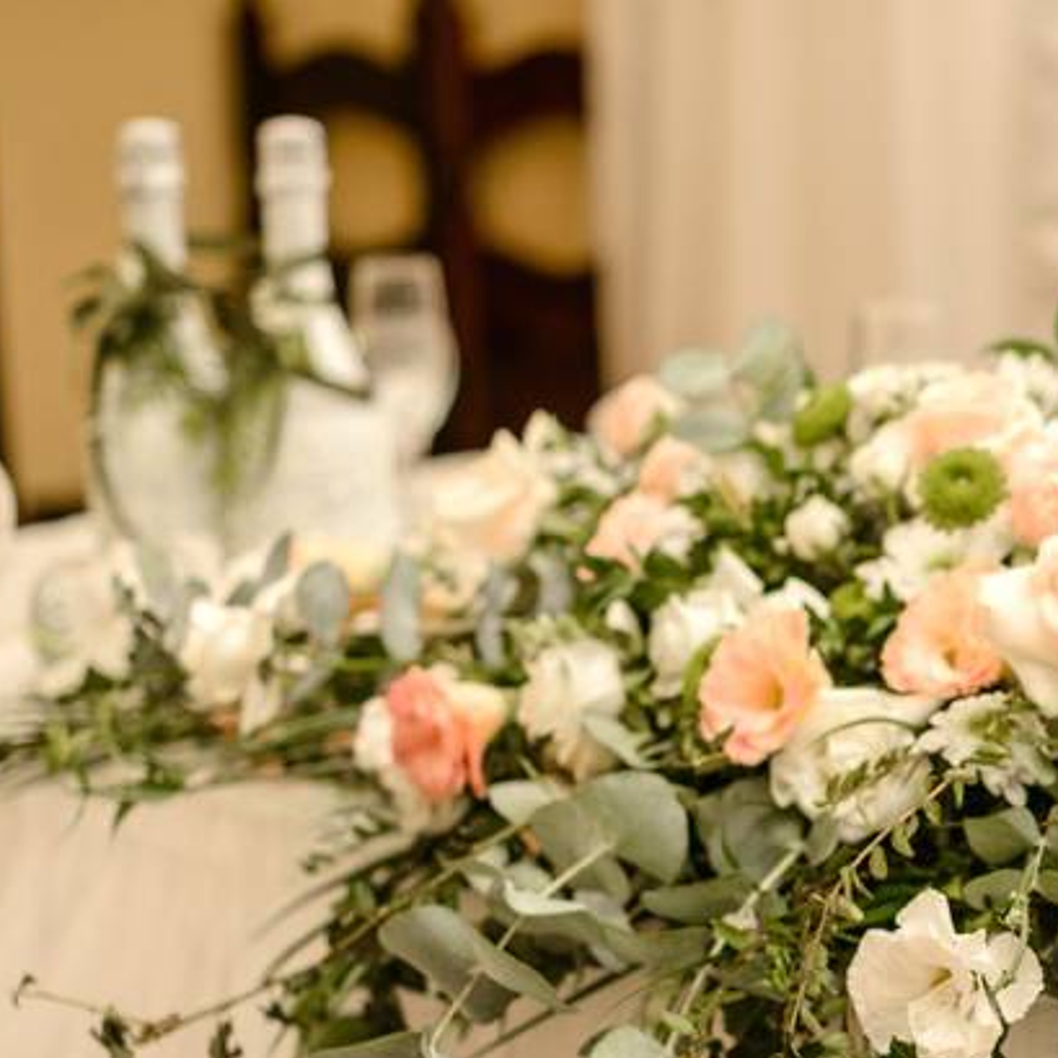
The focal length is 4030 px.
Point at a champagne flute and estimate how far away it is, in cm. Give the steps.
Position in the image: (407, 345)
Edge pixels: (391, 252), (417, 459)
Apparent span = √((417 − 391)² + (459 − 252)²) = 209 px
Actual span ≈ 14.0 cm
Depth = focal length × actual span / apparent span = 4030 × 14.0 / 209 = 270.0 cm
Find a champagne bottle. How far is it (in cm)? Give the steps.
Position in the image: (156, 368)
Edge pixels: (151, 120), (161, 554)
Apparent span = √((161 − 151)² + (554 − 120)²) = 434 px
Actual span ≈ 26.8 cm
Depth = focal length × actual span / apparent span = 4030 × 26.8 / 434 = 248.9 cm
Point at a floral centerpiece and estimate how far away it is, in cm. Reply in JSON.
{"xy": [994, 829], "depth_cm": 180.7}
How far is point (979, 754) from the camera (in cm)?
181.9
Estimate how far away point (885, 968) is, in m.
1.76
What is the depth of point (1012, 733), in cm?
182.9
